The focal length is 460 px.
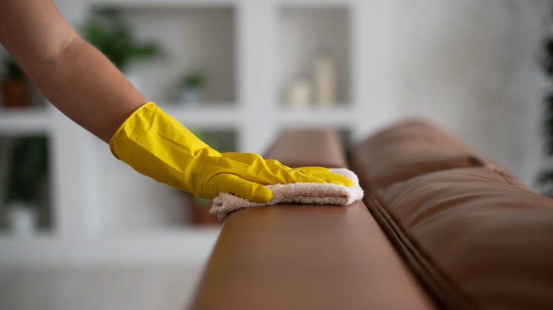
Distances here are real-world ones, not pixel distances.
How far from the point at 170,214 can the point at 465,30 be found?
233 centimetres

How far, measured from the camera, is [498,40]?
9.73 ft

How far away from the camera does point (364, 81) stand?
2.85 metres

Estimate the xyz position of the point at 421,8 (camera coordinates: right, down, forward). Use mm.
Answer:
(932, -941, 2986)

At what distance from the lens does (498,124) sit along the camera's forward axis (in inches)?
119

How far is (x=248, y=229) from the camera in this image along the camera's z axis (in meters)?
0.50

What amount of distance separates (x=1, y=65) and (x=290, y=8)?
1.95m

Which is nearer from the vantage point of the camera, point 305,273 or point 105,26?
point 305,273

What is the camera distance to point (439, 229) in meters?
0.44

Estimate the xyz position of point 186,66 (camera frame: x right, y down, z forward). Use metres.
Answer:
(-0.62, -0.61, 3.19)

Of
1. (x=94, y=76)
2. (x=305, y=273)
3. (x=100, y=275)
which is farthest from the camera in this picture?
(x=100, y=275)

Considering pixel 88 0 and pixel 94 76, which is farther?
pixel 88 0

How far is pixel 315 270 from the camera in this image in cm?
38

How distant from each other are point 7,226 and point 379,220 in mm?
3331

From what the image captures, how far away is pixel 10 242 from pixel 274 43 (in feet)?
6.83

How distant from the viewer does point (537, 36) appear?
2.94m

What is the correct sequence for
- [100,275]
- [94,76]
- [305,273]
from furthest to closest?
[100,275]
[94,76]
[305,273]

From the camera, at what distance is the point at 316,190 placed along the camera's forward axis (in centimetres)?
62

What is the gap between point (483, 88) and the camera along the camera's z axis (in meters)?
3.00

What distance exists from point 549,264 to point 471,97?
9.65 feet

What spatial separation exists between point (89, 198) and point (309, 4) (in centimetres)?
182

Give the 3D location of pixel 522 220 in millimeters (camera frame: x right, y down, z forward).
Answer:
(196, 52, 371)

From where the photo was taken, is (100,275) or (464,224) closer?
(464,224)
